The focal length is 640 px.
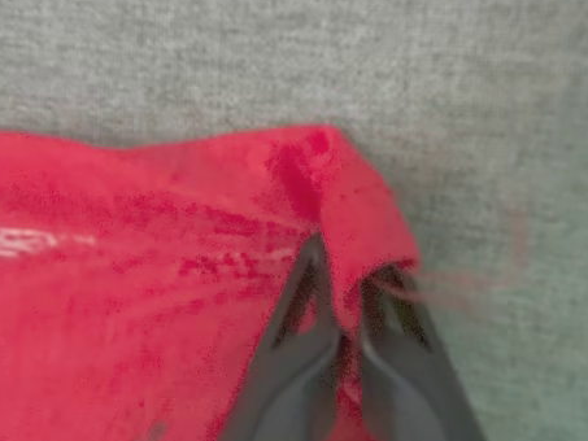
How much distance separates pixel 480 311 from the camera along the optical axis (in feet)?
0.285

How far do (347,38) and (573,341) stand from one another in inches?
2.06

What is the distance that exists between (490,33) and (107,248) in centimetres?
6.4

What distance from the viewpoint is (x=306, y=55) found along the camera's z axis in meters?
0.089

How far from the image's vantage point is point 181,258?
0.095m

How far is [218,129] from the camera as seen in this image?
0.093 meters

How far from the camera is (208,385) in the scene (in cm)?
9.6

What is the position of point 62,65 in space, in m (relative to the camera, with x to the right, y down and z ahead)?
(-0.035, -0.024, 0.099)

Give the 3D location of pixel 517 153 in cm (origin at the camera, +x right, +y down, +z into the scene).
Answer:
(3.0, -0.9, 8.3)

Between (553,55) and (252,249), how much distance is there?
0.049 meters

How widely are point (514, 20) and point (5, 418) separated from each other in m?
0.100

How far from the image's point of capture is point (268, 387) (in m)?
0.073

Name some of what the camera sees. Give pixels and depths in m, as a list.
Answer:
- hem (343,182): 0.086 m

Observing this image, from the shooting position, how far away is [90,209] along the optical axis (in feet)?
0.320

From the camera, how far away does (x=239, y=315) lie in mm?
94
